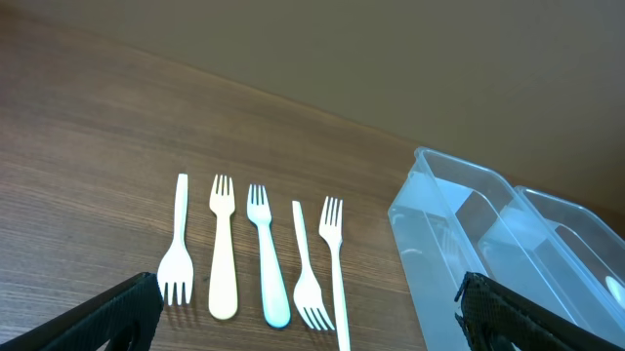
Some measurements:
| Up or down in image to aim the fingers at the white utensil handle located at (222,288) | Down |
| forward distance from the gripper tips along the tool axis to the white plastic fork located at (174,274) | 12 centimetres |
| the white utensil handle located at (222,288) offset left or right of the jaws | 7 centimetres left |
| the white plastic fork located at (174,274) horizontal offset from tool tip | 11 centimetres left |
| forward distance from the gripper tips along the tool axis to the white utensil handle located at (222,288) | 12 centimetres |
